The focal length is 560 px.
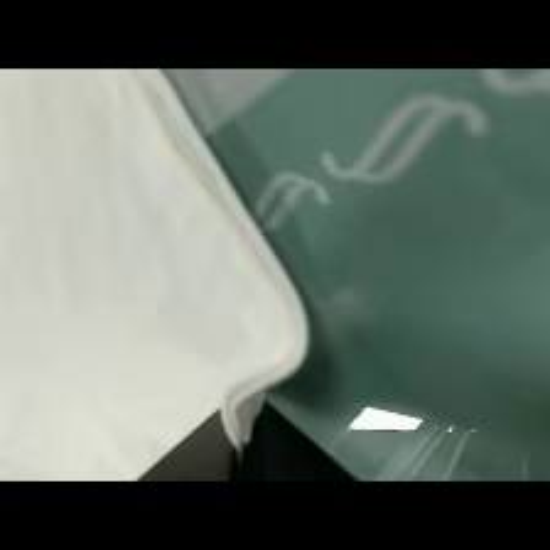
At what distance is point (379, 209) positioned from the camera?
0.402 feet

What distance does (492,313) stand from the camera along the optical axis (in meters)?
0.117

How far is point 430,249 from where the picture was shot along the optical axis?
0.390 ft

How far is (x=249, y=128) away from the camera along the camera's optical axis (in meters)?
0.137

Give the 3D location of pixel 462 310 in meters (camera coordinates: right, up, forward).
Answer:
(0.048, -0.001, 0.121)

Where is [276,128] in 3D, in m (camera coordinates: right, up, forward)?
(0.009, 0.041, 0.131)

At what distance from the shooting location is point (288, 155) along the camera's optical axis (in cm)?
13.3

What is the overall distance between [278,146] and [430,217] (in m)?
0.040

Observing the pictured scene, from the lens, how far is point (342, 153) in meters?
0.122

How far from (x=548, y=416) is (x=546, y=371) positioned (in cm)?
1.3

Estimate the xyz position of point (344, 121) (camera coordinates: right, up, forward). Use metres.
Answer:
(0.022, 0.038, 0.117)

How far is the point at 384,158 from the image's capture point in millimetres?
116

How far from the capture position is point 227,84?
134mm

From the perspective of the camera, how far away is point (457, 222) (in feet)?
0.367
